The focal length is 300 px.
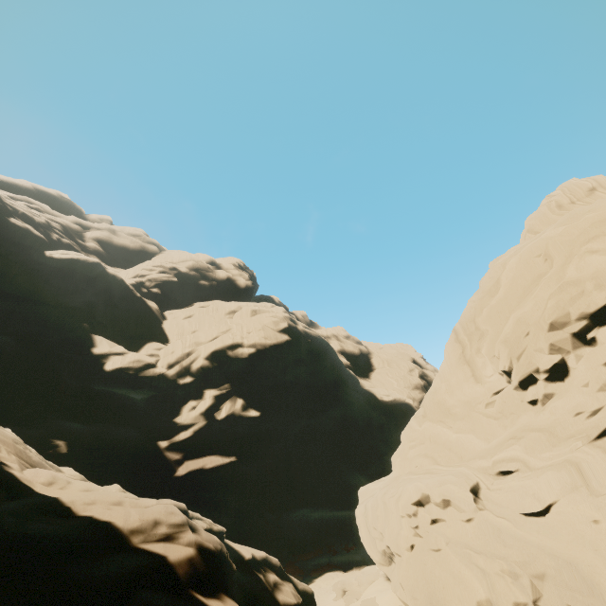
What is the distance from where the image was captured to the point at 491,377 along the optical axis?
20938 mm

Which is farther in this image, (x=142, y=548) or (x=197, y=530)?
(x=197, y=530)

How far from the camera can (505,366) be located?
19281 millimetres

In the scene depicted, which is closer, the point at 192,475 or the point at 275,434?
the point at 192,475

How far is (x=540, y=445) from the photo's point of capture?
15.9 m

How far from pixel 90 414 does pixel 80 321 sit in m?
15.8

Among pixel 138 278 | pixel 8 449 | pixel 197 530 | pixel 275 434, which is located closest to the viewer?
pixel 197 530

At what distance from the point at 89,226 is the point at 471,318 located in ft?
278

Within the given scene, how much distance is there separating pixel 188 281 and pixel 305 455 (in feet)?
140

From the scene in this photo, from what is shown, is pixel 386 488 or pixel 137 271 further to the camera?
pixel 137 271

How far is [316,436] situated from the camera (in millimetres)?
48781

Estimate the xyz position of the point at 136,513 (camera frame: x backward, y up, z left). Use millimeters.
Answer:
(-7570, -5264, 4152)

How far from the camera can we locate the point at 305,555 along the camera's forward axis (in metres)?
38.0

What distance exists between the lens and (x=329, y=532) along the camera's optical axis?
41.9m

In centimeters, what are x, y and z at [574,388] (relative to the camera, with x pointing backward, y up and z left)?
(-1597, -452, -1430)

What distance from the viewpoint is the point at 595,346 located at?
15.9 m

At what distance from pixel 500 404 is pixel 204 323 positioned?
4496cm

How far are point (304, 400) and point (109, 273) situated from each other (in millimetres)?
39651

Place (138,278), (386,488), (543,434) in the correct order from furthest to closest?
(138,278)
(386,488)
(543,434)

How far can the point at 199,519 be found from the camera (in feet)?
32.5

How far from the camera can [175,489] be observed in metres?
33.5

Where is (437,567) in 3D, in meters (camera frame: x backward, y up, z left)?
(-14.61, -12.76, -6.51)

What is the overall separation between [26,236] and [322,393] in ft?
185
